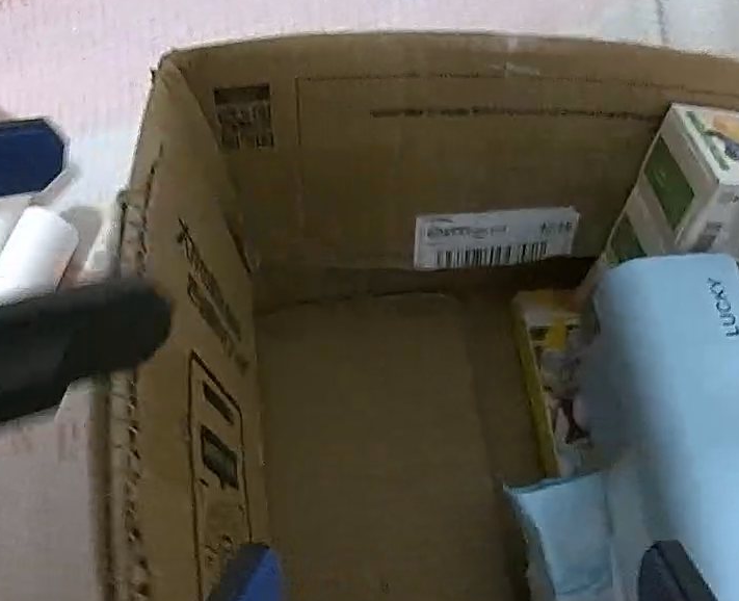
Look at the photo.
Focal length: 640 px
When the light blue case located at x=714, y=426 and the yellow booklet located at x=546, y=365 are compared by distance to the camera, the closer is the light blue case.
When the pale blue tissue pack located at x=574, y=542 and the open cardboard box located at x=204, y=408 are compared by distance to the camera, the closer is the open cardboard box.
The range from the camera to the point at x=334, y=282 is 32 cm.
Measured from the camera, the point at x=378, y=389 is 33 cm away.
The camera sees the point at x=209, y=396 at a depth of 20 cm.
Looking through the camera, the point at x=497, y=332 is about 34 cm away.
